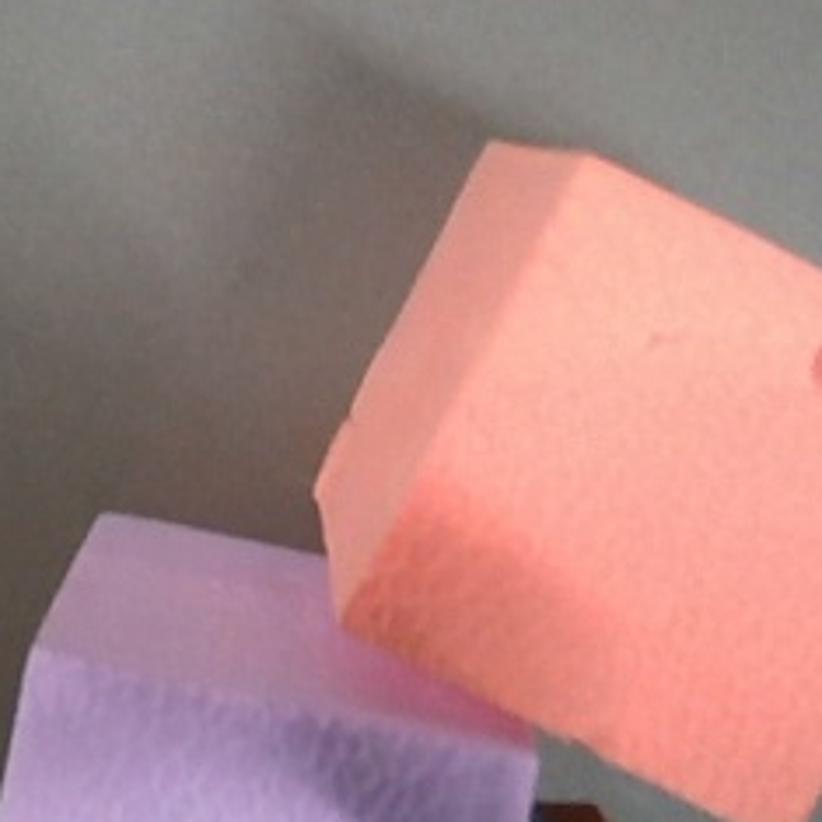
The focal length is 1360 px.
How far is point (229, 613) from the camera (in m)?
0.18
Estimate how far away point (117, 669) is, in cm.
15.3
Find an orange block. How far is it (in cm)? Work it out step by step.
Location: (662, 484)
Opposite edges: (540, 725), (784, 252)
Span in the image = √((784 − 540)² + (725 − 252)²) = 532 px
Real span ≈ 5.8 cm
Distance from the camera = focal length × real span / span in the image = 1360 × 5.8 / 532 = 14.8 cm
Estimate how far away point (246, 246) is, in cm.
20.8
